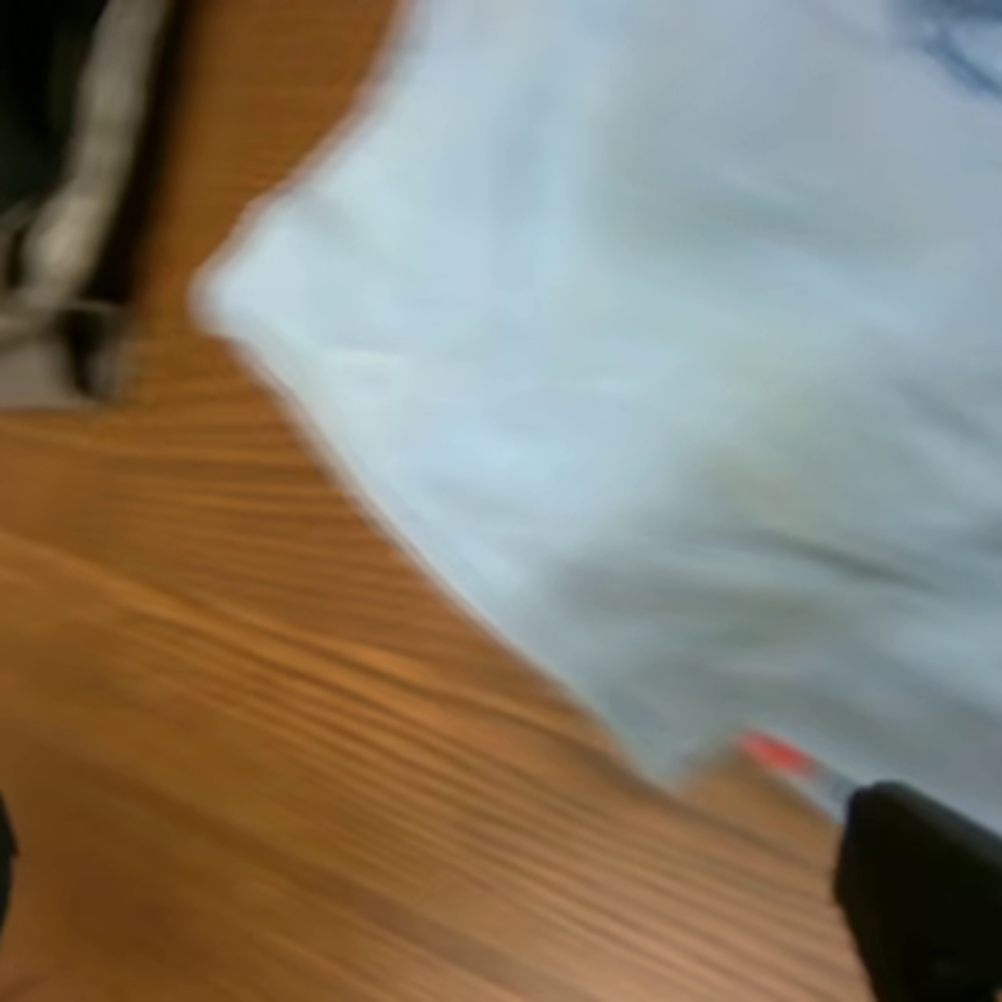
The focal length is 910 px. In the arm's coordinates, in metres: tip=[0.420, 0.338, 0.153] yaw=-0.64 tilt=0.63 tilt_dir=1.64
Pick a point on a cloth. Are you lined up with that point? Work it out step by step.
Cloth: at (775, 315)
Spot straight below the gripper: (685, 651)
Gap right in the image ~ 0.023 m
Gap up in the image ~ 0.086 m
Image right, in the arm's axes = (cos(yaw), sin(yaw)) = (cos(-0.64), sin(-0.64)) = (0.802, -0.597)
Image up, in the arm's axes = (-sin(yaw), cos(yaw)) = (0.597, 0.802)
Move = gap right * image right + gap up * image up = 0.023 * (0.802, -0.597) + 0.086 * (0.597, 0.802) = (0.070, 0.055) m
Goal = tip + move = (0.420, 0.338) + (0.070, 0.055) = (0.490, 0.393) m
Distance to move = sqrt(0.070**2 + 0.055**2) = 0.089 m
Lined up (within 0.02 m)? 0.089 >= 0.02, so no
